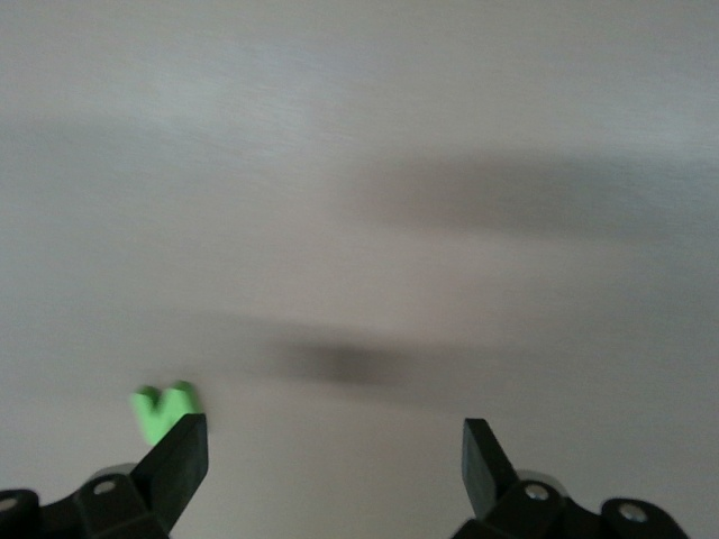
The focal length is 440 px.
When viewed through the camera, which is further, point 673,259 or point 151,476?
point 673,259

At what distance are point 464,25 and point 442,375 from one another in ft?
0.505

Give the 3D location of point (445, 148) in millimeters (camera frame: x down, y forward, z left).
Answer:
(-53, 184, -35)

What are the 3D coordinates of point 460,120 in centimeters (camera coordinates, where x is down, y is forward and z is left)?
(-6.4, 18.1, -4.0)

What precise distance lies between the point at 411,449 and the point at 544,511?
134 mm

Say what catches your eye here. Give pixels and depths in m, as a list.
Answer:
- green letter [157,407]: 0.232 m

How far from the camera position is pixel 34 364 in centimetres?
23.6

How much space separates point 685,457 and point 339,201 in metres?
0.210

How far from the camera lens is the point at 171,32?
18.2 cm

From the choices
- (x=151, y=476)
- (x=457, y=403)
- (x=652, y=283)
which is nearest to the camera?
(x=151, y=476)

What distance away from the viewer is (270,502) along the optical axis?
24.5cm

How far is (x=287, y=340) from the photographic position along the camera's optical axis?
0.216m

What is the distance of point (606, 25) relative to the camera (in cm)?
16.6

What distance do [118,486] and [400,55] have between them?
6.89 inches

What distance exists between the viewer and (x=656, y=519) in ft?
0.306

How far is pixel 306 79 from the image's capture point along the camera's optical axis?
0.182 meters

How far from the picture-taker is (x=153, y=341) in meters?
0.224
